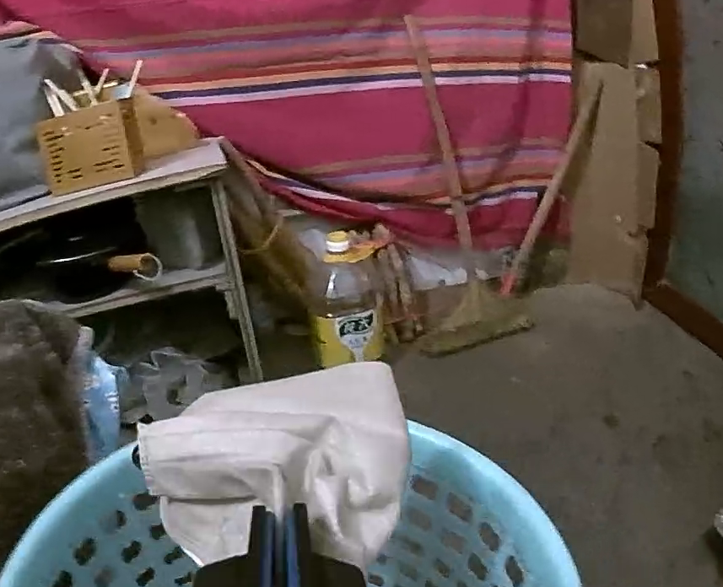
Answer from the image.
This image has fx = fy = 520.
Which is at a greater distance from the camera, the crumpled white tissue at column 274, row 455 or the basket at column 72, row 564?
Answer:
the basket
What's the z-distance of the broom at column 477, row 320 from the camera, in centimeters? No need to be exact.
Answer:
131 cm
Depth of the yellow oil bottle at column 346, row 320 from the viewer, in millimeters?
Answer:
1095 mm
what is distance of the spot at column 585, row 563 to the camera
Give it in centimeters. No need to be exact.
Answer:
72 cm
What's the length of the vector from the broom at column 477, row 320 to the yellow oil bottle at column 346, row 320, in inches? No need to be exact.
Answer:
16 in
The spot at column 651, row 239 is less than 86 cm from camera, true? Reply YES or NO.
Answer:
NO
